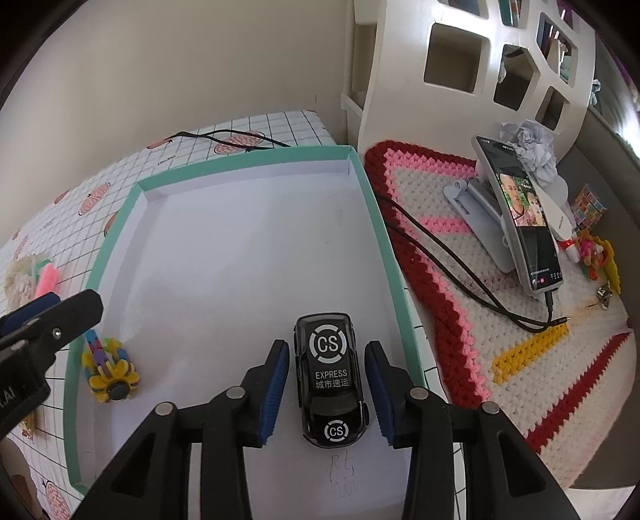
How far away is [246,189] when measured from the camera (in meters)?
0.21

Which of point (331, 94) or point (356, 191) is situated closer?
point (356, 191)

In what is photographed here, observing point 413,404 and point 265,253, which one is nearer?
point 413,404

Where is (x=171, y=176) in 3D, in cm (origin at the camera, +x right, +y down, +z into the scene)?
(-15.4, -10.6, 19.8)

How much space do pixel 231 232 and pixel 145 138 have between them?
424mm

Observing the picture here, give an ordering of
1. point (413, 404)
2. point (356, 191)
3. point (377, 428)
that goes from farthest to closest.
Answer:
point (356, 191)
point (377, 428)
point (413, 404)

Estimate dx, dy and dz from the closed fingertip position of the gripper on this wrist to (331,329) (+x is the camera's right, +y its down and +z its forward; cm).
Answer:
(0.2, -1.5, -2.1)

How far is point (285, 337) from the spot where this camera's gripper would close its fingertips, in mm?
27

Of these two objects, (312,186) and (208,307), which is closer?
(208,307)

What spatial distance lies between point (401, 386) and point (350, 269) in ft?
0.33

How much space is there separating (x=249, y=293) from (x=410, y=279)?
0.12 metres

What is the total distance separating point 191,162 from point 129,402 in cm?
28.0

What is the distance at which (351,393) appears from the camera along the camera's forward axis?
9.6 centimetres

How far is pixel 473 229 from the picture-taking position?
0.21m

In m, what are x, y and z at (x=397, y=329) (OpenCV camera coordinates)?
(0.046, 0.030, 0.146)

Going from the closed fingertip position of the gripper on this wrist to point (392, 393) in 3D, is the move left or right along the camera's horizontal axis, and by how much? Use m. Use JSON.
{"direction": "right", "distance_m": 0.022}

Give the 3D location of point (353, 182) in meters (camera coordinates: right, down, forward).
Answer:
(0.026, -0.087, 0.204)

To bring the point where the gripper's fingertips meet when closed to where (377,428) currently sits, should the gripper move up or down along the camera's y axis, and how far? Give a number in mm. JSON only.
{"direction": "down", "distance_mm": 44}

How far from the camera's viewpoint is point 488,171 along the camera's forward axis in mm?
173

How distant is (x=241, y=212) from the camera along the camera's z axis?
19.5 cm

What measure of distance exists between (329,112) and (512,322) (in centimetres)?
48.2

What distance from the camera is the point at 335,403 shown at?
0.09m

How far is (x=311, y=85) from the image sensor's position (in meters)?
0.36

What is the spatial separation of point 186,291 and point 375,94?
8.64 inches

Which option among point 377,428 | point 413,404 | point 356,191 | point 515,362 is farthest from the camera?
point 356,191

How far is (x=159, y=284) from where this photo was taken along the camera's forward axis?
0.16m

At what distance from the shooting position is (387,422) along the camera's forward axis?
0.07 m
